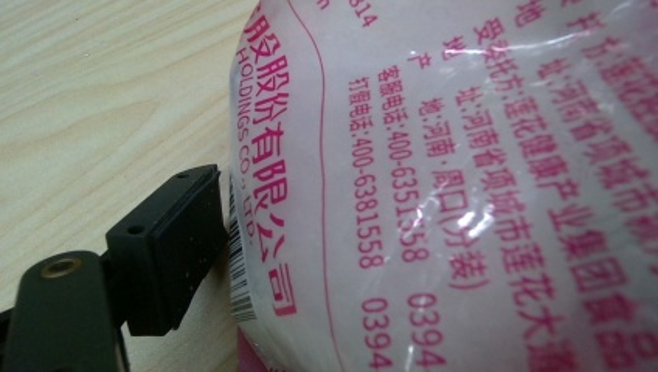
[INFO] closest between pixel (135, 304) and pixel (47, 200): Pixel (135, 304)
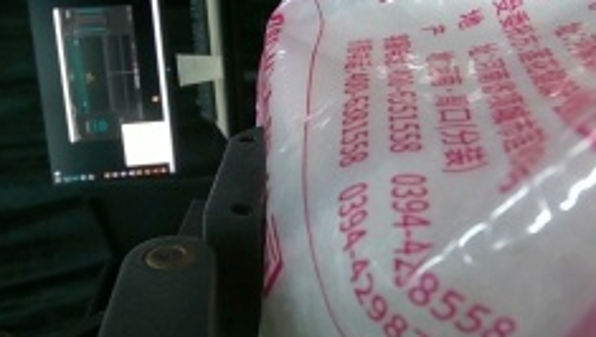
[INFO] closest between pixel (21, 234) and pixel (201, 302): Pixel (201, 302)
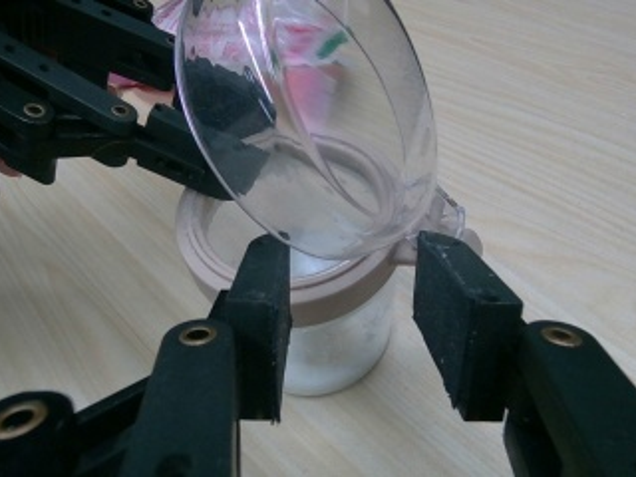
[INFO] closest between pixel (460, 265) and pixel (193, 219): Pixel (460, 265)
